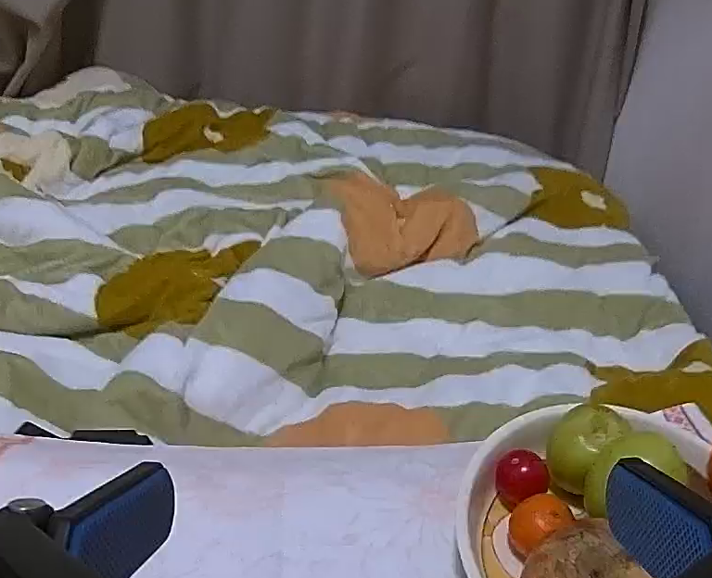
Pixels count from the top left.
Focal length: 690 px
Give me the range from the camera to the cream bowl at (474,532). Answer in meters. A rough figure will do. ~0.34 meters
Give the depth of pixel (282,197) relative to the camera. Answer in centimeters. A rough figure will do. ~98 centimeters
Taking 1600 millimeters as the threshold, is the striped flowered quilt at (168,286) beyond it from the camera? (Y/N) N
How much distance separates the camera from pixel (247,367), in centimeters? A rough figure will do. ~66 centimeters
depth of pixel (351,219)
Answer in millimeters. ~904 millimeters
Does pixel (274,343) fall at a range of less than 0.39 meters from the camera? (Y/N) N
